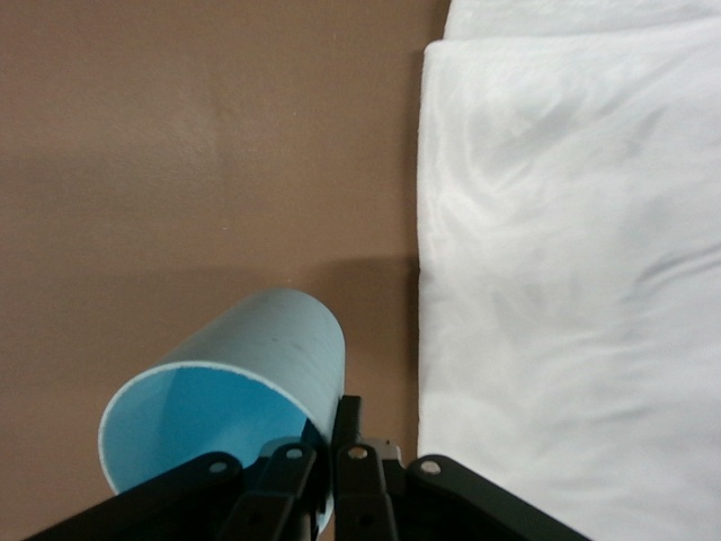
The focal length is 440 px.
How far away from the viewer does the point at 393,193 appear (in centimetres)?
24.1

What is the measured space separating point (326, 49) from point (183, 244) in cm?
13.5

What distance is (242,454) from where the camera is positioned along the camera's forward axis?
0.186 meters

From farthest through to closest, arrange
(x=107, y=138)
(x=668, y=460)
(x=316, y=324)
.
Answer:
(x=668, y=460)
(x=107, y=138)
(x=316, y=324)

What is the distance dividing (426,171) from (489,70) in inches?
2.26

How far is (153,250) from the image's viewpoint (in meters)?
0.258

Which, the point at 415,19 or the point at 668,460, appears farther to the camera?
the point at 668,460

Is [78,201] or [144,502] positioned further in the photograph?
[78,201]

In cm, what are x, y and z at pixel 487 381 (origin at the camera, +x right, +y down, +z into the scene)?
(7.3, 6.3, 26.0)

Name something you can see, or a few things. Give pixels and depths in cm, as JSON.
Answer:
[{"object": "blue cup", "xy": [227, 395], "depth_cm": 20.2}]

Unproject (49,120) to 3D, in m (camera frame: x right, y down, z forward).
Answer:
(-0.174, -0.086, 0.240)

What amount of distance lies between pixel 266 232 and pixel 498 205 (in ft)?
0.426

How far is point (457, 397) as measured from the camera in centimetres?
26.3

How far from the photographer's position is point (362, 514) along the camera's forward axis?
8.7 centimetres

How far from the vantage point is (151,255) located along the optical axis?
259 mm

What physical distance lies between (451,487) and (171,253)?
215 mm

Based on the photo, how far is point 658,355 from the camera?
252 mm

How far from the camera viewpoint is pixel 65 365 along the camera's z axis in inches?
11.13
